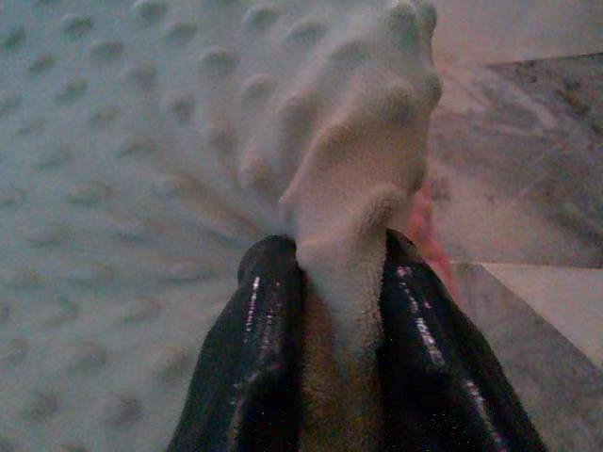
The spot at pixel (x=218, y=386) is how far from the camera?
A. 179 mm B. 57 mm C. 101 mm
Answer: B
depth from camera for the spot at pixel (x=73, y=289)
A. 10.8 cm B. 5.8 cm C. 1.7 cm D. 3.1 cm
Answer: A
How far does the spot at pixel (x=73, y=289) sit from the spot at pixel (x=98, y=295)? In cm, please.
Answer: 0.8 cm
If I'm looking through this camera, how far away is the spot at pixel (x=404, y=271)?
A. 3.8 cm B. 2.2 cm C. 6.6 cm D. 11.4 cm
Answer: C
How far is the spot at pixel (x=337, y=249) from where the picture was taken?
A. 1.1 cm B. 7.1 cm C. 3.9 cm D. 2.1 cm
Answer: B
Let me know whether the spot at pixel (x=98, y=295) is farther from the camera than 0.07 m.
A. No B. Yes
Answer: B
